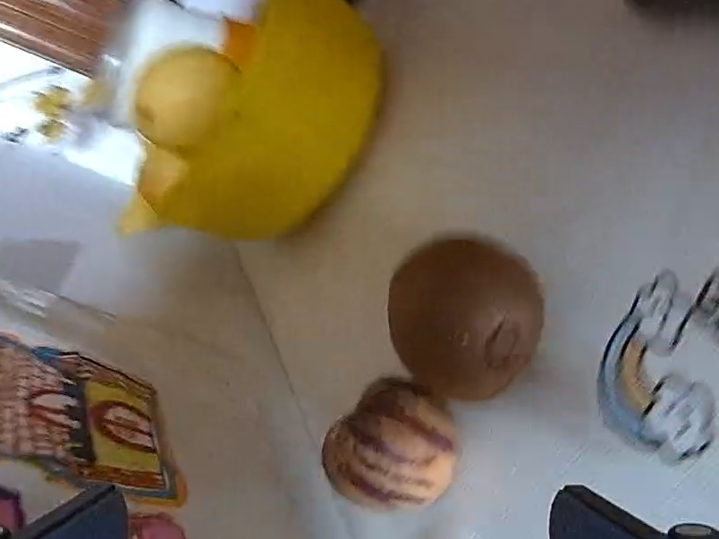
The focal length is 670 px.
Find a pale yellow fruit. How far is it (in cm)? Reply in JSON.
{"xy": [180, 104], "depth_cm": 29.9}
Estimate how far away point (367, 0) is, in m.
0.473
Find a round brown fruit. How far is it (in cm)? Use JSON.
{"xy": [463, 305], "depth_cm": 21.0}
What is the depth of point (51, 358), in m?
0.268
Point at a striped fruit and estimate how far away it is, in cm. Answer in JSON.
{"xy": [388, 454], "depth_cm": 22.1}
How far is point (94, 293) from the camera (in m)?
0.342
